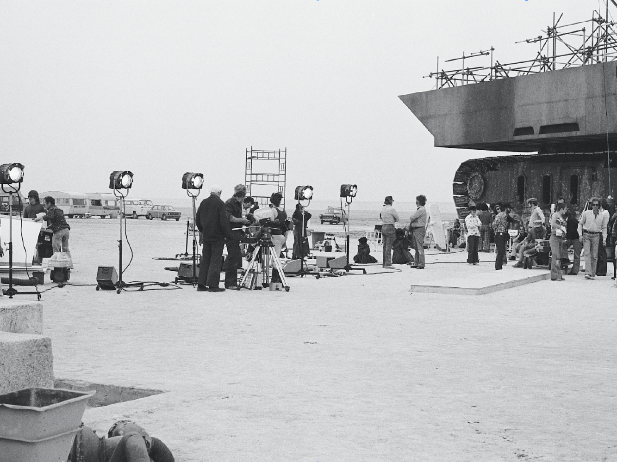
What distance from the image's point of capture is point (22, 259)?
1533 cm

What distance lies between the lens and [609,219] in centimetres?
1777

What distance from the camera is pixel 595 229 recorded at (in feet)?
54.0

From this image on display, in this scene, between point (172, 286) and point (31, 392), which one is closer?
point (31, 392)

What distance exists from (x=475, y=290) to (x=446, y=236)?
810 inches

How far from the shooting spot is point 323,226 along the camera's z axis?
6040 cm

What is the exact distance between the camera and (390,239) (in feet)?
64.2

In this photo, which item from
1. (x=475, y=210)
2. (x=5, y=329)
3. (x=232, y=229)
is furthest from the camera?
(x=475, y=210)

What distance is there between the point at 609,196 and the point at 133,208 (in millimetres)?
55198

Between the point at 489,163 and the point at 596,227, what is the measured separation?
53.3 feet

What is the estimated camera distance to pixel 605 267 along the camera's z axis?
1777 cm

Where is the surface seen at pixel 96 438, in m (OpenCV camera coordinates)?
(-1.08, 1.06, 3.99)

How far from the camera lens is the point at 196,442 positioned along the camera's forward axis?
444 cm

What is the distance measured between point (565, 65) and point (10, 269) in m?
20.4

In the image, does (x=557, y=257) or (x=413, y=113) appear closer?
(x=557, y=257)

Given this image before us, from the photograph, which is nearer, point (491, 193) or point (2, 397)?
point (2, 397)

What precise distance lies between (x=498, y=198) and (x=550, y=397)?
27.1m

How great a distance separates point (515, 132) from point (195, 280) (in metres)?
16.5

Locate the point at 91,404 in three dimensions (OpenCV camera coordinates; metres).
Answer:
(-1.58, 1.26, 5.69)

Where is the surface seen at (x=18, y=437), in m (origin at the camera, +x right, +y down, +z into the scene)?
(-1.29, 0.92, 3.48)

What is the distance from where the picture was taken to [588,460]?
13.9 ft

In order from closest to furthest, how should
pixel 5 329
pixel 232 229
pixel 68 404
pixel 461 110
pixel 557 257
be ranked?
1. pixel 68 404
2. pixel 5 329
3. pixel 232 229
4. pixel 557 257
5. pixel 461 110

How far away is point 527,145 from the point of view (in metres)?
29.9
